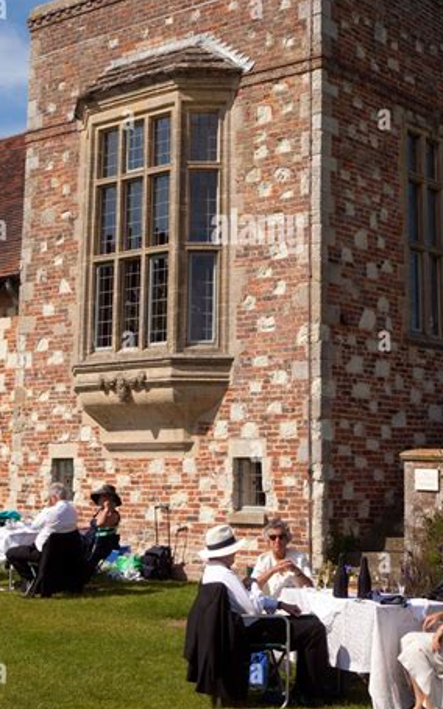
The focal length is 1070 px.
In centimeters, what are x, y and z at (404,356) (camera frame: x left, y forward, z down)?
(-254, 1482, 2)

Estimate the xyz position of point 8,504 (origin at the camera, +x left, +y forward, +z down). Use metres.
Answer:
(3.35, 17.23, 2.34)

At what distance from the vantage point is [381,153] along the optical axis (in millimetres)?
14768

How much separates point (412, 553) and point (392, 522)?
1.32 meters

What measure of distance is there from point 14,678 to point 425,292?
8.53 metres

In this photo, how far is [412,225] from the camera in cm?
1543

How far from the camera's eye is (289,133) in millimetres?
14042

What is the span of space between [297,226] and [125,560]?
16.9 ft

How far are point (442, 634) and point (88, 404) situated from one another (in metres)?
8.53

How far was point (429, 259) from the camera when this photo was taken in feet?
51.4

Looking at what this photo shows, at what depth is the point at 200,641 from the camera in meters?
8.56

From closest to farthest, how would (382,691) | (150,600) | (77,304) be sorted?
(382,691) < (150,600) < (77,304)

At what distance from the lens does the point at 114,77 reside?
1560cm

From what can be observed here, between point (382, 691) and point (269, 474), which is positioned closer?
point (382, 691)

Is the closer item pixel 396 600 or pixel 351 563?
pixel 396 600

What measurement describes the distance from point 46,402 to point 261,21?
6575mm

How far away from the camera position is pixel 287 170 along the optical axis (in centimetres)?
1400

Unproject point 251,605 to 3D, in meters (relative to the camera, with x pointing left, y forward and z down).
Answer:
(-0.24, 8.64, 1.97)

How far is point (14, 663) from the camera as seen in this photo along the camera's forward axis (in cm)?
986

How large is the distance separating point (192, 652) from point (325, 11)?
8.79 metres

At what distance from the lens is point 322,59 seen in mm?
13760

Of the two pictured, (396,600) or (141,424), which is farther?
(141,424)

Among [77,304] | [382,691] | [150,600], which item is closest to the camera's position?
[382,691]
